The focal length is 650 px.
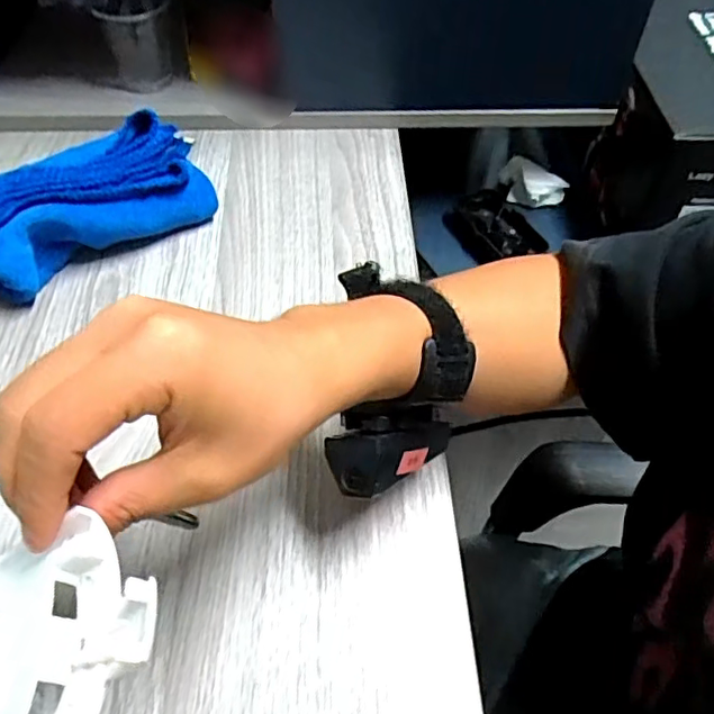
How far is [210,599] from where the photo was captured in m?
0.334

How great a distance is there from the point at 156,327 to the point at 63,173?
30.5 cm

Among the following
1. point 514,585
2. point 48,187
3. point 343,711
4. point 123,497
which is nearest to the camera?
point 123,497

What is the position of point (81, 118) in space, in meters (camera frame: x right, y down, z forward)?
(-0.247, -0.214, 0.585)

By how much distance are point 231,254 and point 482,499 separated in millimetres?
523

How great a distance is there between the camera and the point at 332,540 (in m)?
0.352

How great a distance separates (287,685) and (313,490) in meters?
0.098

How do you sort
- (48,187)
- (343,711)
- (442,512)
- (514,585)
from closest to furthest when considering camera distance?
(343,711), (442,512), (48,187), (514,585)

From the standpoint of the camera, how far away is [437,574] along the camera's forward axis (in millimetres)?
341

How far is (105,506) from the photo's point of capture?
0.689 feet

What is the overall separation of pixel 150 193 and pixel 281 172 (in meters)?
0.125

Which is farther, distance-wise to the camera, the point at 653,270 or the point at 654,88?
the point at 654,88

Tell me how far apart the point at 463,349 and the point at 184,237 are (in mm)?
286

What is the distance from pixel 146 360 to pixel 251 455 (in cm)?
5.2

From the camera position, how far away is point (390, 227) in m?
0.512

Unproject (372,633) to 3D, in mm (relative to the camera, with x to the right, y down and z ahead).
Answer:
(8, 137, 324)

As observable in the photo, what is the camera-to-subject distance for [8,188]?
1.404 ft

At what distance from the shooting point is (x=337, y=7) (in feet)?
1.850

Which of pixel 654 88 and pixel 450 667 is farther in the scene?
pixel 654 88

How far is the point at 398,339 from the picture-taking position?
277mm

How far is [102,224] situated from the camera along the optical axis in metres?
0.456

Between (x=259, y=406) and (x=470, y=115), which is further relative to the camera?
(x=470, y=115)

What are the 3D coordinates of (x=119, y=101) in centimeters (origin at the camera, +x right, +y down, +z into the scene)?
(-21.7, -23.3, 59.6)
